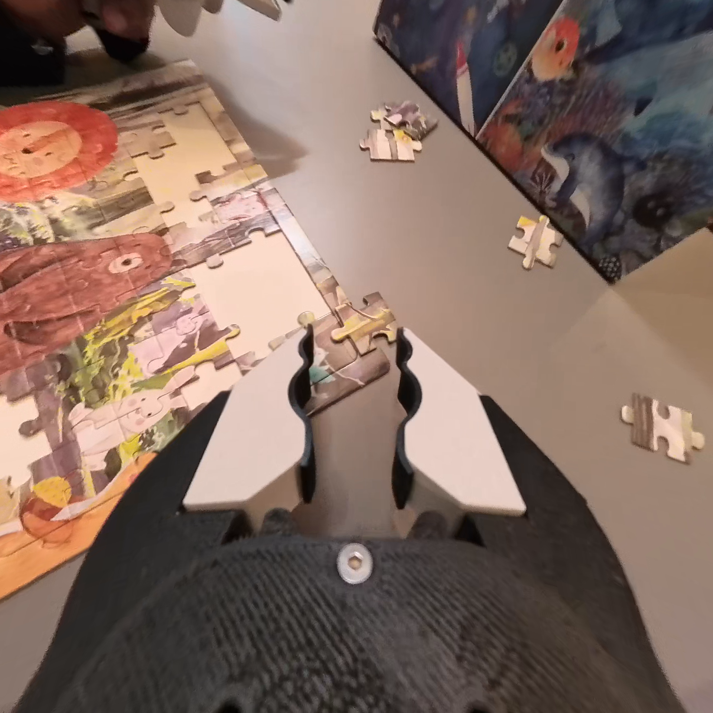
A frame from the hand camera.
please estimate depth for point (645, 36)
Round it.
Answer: 16 cm
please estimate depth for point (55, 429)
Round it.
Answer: 15 cm
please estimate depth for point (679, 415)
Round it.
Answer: 18 cm
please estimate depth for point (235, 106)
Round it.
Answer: 23 cm
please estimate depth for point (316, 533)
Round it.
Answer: 14 cm
